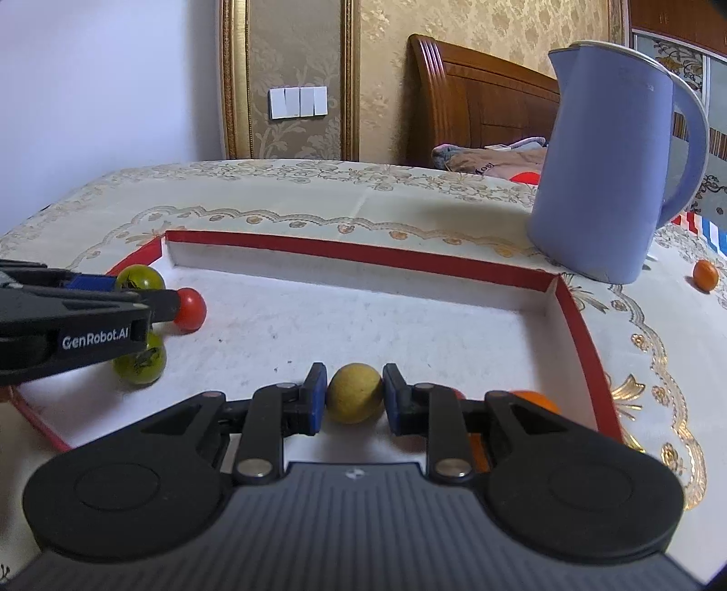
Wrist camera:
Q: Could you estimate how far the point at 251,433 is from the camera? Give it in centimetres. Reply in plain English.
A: Looking through the camera, the point at 251,433 is about 7.0 centimetres away.
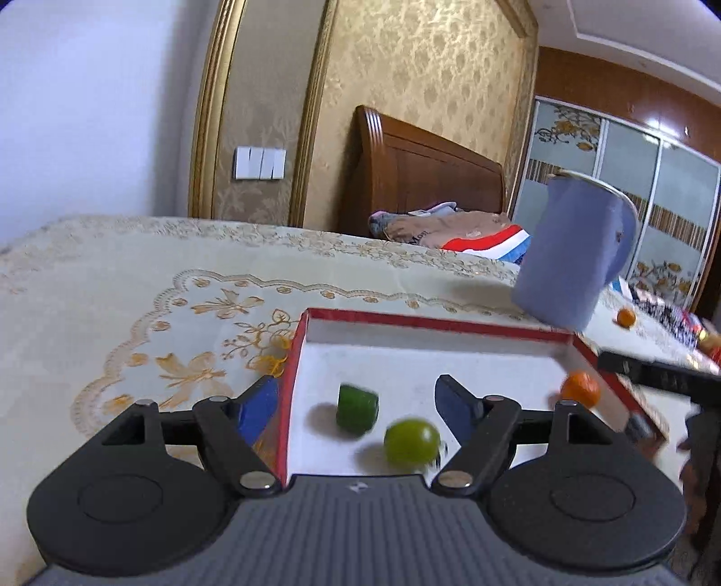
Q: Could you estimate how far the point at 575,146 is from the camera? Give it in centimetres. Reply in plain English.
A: Looking through the camera, the point at 575,146 is about 274.9 centimetres away.
